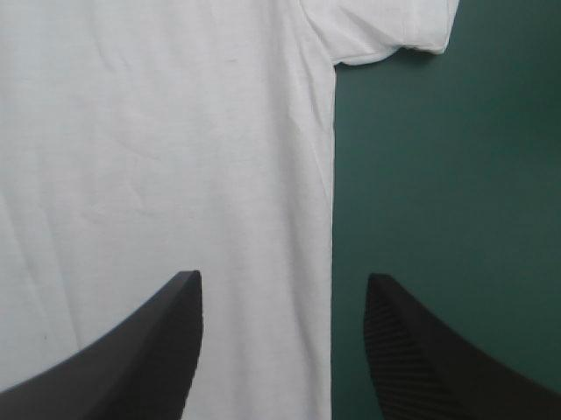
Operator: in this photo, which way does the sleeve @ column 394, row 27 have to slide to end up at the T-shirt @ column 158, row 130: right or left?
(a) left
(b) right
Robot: (a) left
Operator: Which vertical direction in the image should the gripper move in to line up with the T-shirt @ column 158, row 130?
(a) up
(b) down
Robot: (a) up
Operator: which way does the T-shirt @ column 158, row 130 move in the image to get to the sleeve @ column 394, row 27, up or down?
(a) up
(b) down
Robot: (a) up
